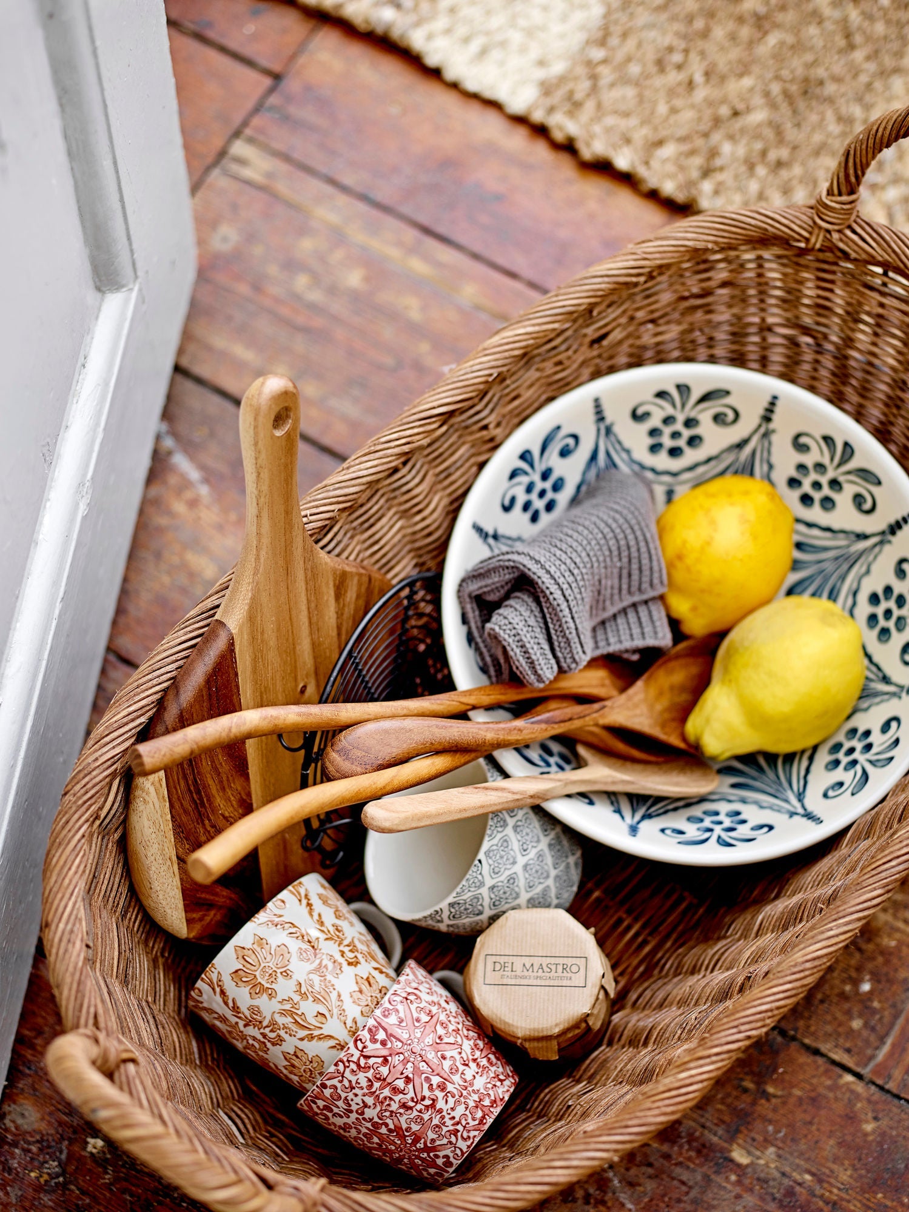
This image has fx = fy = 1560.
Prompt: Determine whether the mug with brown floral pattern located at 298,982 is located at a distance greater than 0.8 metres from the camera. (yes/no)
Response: No.

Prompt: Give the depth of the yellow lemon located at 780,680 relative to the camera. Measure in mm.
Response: ~713 millimetres.

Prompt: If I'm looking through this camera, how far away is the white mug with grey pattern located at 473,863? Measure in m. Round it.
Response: ~0.73 metres.

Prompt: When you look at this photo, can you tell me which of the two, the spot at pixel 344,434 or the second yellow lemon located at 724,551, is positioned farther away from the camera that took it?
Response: The spot at pixel 344,434.

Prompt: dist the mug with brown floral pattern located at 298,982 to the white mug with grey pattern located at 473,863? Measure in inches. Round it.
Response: ~4 inches.

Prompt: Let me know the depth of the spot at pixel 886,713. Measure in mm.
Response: ~743 millimetres.

